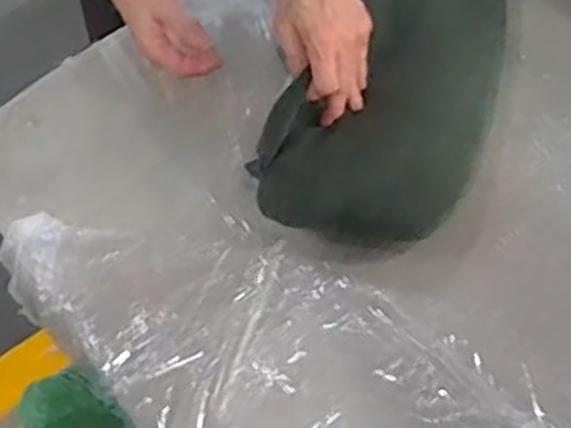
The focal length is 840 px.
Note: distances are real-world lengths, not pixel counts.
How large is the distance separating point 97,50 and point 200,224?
11.35 inches

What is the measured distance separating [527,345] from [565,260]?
0.10 meters

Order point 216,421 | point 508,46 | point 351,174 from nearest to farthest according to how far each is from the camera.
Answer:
point 216,421
point 351,174
point 508,46

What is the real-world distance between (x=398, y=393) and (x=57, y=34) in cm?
172.1

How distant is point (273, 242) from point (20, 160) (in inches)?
13.14

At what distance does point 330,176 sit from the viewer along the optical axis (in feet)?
2.75

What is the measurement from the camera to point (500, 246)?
2.680 feet

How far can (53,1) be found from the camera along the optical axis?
86.04 inches

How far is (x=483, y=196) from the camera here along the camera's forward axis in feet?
2.76

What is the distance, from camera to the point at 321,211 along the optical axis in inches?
32.57

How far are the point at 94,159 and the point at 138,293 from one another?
8.83 inches

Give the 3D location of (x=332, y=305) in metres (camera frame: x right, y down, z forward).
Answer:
(0.044, 0.085, 0.792)

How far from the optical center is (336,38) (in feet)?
2.61

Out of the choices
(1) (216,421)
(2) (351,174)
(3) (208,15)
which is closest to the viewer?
(1) (216,421)

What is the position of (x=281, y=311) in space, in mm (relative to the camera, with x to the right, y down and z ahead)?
(-3, 93, 803)

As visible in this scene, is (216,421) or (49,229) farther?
(49,229)

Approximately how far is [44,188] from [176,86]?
0.624ft

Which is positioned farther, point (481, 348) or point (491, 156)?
point (491, 156)

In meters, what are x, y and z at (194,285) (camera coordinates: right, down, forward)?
(-0.089, 0.070, 0.832)

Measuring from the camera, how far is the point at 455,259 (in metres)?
0.81

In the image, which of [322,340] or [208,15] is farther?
[208,15]

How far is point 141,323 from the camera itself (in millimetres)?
818

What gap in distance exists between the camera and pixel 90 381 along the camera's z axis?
846mm
